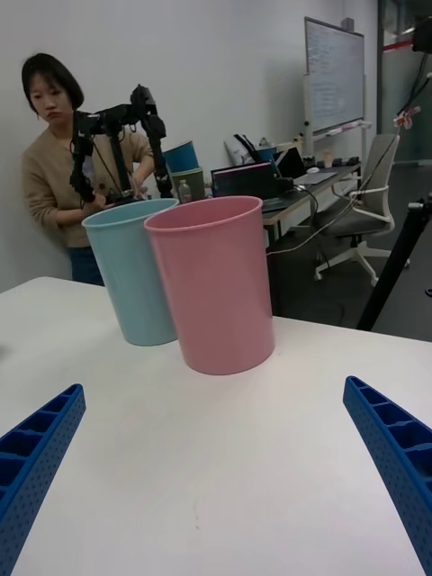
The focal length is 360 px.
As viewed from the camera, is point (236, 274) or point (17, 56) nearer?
point (236, 274)

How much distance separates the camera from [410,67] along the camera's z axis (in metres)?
4.686

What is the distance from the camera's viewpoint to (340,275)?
2.487m

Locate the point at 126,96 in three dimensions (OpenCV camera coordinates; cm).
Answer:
(-45.3, -102.5, 185.2)

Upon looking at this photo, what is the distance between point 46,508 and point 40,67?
1.471 m

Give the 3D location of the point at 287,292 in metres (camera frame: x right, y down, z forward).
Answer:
(0.503, 0.015, 2.375)

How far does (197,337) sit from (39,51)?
164.2 centimetres

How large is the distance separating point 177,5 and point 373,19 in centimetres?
378.7

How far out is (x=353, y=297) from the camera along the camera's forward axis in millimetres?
2163

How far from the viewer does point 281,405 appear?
0.423 m

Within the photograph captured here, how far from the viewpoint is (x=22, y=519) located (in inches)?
3.88

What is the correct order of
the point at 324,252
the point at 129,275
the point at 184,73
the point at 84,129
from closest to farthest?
1. the point at 129,275
2. the point at 84,129
3. the point at 184,73
4. the point at 324,252

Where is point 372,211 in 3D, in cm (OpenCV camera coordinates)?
(97.9, -48.9, 215.5)

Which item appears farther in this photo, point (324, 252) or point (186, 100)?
point (324, 252)

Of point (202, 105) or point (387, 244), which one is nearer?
point (202, 105)

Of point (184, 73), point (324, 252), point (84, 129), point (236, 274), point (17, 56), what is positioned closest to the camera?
point (236, 274)

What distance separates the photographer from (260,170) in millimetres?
1580

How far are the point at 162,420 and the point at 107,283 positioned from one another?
24.4cm

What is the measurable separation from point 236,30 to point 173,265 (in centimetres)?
273.2

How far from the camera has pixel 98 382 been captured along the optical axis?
0.531 m

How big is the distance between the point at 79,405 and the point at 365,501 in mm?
277

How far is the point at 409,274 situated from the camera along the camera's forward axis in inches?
91.30

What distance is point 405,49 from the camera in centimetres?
466.6
